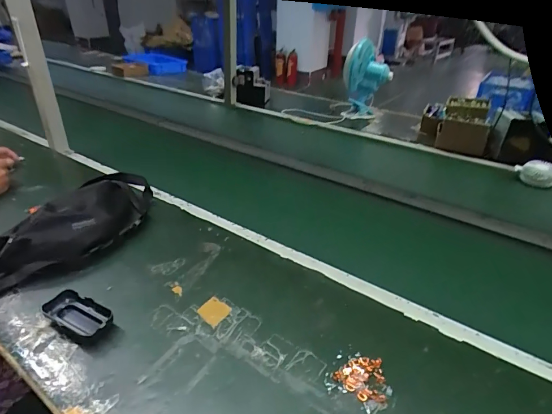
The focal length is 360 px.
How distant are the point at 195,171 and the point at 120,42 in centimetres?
137.8

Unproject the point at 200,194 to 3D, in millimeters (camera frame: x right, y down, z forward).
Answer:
(-269, -43, 1296)

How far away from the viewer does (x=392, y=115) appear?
4.727 ft

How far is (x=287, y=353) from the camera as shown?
520 millimetres

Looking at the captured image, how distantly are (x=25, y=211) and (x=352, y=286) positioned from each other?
0.672 meters

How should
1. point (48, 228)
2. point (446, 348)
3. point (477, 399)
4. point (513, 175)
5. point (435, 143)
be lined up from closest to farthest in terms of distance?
point (477, 399) → point (446, 348) → point (48, 228) → point (513, 175) → point (435, 143)

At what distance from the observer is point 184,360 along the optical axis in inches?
20.06

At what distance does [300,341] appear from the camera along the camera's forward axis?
53.5 centimetres

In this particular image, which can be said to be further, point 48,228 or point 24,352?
point 48,228

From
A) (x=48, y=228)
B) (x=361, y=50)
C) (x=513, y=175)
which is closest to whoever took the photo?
(x=48, y=228)

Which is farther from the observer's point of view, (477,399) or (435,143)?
(435,143)

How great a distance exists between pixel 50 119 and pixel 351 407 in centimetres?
94.9

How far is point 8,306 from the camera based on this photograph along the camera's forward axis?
22.04 inches

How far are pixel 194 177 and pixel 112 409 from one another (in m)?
0.879

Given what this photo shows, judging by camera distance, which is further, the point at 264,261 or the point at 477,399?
the point at 264,261

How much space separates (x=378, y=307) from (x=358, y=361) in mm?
111

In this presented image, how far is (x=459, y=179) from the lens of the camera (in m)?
1.227

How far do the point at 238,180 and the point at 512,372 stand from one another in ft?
2.981

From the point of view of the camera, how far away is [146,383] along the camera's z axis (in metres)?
0.480

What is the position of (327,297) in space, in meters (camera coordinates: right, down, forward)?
(0.085, 0.151, 0.604)

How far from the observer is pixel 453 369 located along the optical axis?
0.501 metres

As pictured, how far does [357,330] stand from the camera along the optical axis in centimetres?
54.8

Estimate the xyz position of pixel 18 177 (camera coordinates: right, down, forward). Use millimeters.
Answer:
(-647, -73, 912)
